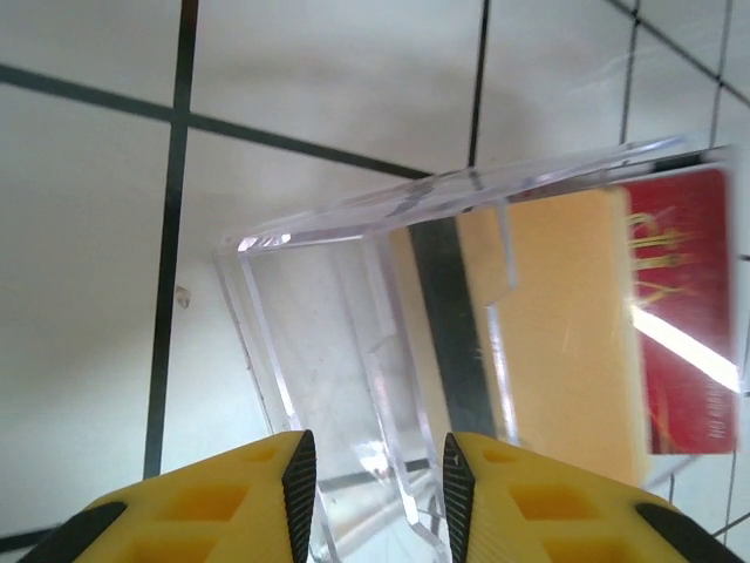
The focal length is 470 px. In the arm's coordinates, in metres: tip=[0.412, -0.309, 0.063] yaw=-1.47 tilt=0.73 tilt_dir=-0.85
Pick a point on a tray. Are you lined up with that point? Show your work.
Tray: at (316, 340)
Where the gripper would land, going straight down: (278, 394)
Offset right in the picture ≈ 0.012 m
Offset up in the picture ≈ 0.015 m
Picture right, in the arm's axes = (cos(yaw), sin(yaw)) = (cos(-1.47), sin(-1.47)) = (0.101, -0.995)
Picture up, in the arm's axes = (-sin(yaw), cos(yaw)) = (0.995, 0.101)
Move = offset right · picture right + offset up · picture up = 0.012 · (0.101, -0.995) + 0.015 · (0.995, 0.101) = (0.016, -0.010) m
Target = tip + move = (0.412, -0.309) + (0.016, -0.010) = (0.428, -0.319) m
Length of the move = √(0.016² + (-0.010)²) = 0.019 m
Lined up (within 0.02 m)? 0.019 < 0.02, so yes
